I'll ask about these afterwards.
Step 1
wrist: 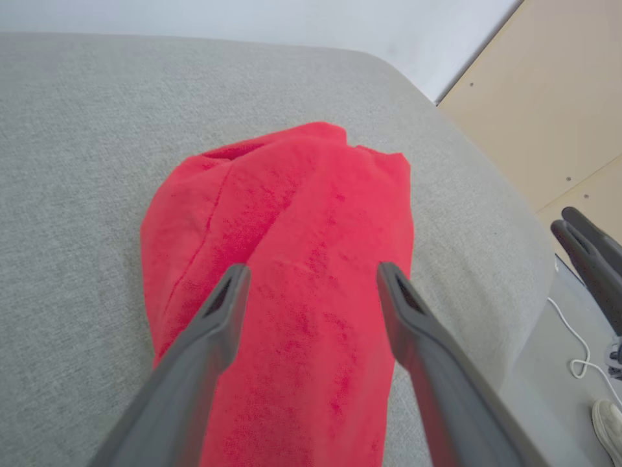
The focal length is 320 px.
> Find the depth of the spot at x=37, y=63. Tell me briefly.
231 millimetres.
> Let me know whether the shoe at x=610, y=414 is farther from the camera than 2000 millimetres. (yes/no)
No.
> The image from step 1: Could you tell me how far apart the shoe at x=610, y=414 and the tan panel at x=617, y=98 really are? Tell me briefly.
950 millimetres or so.
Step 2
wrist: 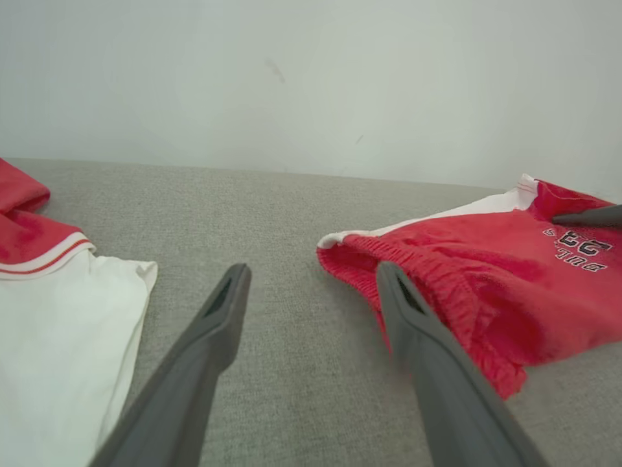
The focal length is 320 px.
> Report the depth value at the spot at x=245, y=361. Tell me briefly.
Somewhere near 149 millimetres.
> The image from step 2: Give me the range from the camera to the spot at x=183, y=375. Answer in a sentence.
Its depth is about 65 millimetres.
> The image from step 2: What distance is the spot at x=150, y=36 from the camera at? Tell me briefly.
Approximately 403 millimetres.
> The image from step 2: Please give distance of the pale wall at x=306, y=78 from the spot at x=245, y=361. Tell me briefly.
Close to 444 millimetres.
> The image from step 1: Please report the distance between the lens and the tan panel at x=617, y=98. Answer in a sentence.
The camera is 988 millimetres from the tan panel at x=617, y=98.
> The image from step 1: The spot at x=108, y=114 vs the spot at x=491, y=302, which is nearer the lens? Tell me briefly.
Looks like the spot at x=108, y=114.
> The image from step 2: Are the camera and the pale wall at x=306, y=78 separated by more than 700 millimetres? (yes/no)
No.
